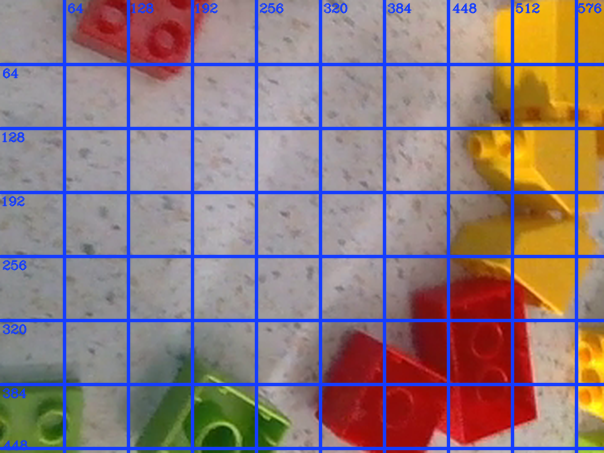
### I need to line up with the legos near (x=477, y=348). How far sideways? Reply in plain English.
The left/right displacement of the legos near (x=477, y=348) relative to the tool tip is 6.4cm right.

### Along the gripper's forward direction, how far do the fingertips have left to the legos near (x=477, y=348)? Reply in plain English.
Ignoring sideways offset, the legos near (x=477, y=348) is ahead of the fingertips along the approach axis by 9.7cm.

